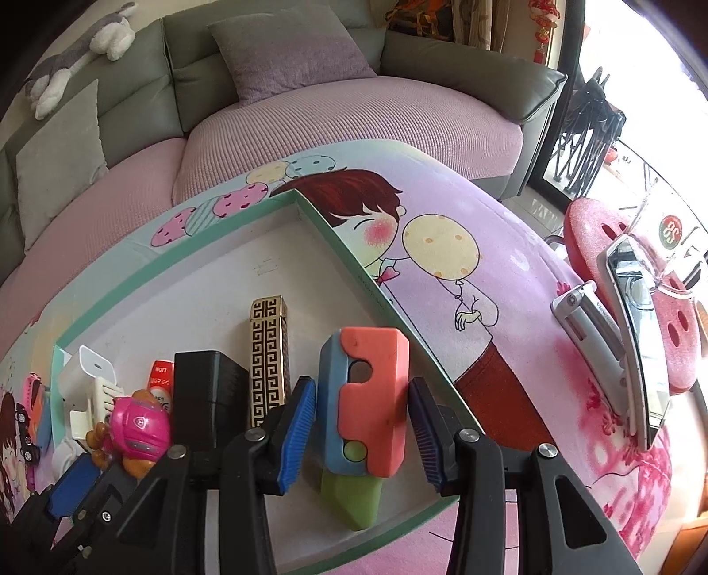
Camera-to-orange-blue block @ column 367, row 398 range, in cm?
Roughly 11.2 cm from the viewpoint.

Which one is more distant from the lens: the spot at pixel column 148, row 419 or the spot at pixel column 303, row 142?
The more distant is the spot at pixel column 303, row 142.

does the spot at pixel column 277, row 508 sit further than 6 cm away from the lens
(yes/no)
Yes

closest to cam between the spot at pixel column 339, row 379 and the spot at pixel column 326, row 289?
I'd say the spot at pixel column 339, row 379.

